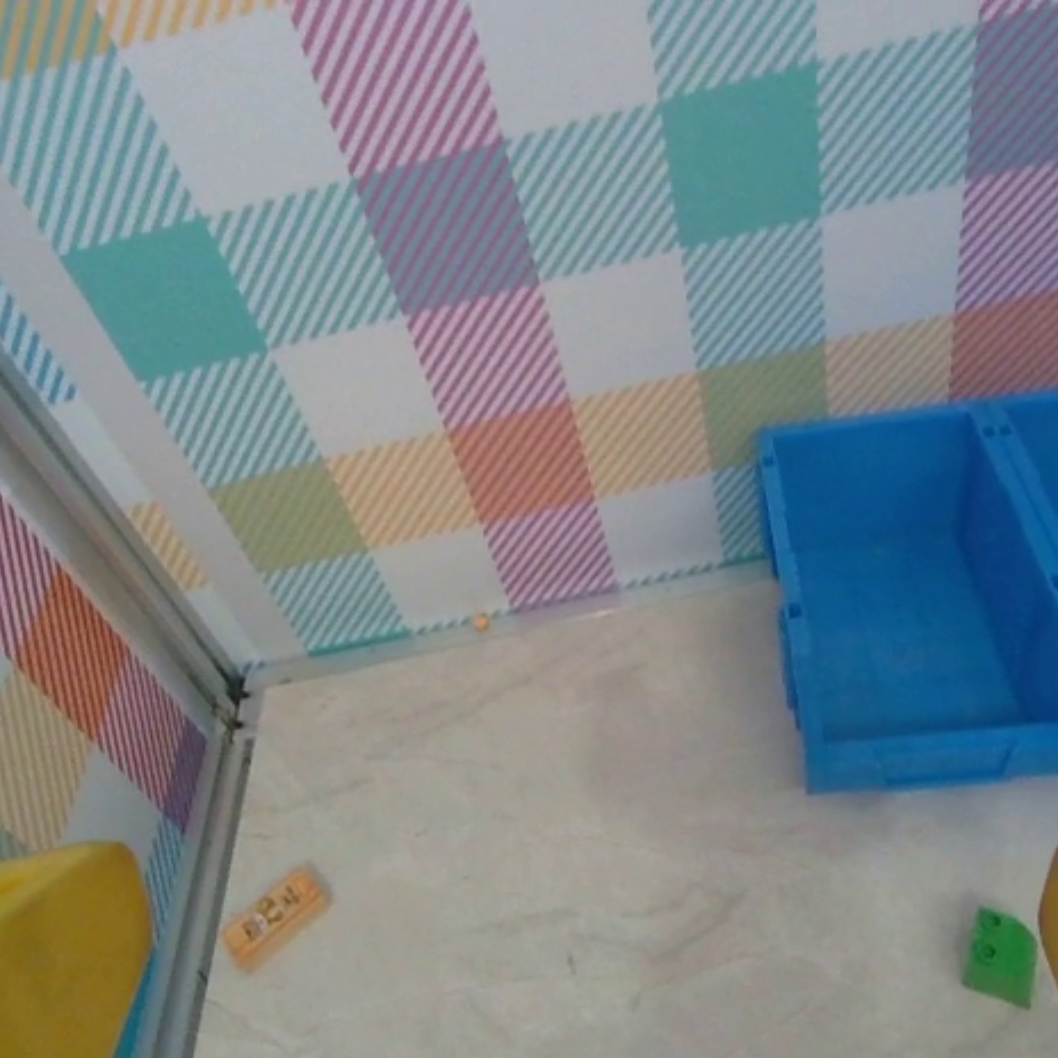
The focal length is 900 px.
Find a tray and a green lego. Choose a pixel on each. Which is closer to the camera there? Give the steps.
Tray: pixel (940, 753), depth: about 49.3 cm
Green lego: pixel (997, 954), depth: about 43.5 cm
Depths: 43.5 < 49.3
Closer to the camera: green lego
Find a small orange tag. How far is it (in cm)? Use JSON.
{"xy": [279, 915], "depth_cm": 54.6}
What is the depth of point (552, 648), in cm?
67.3
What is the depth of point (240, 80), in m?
0.456
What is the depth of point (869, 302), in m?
0.582
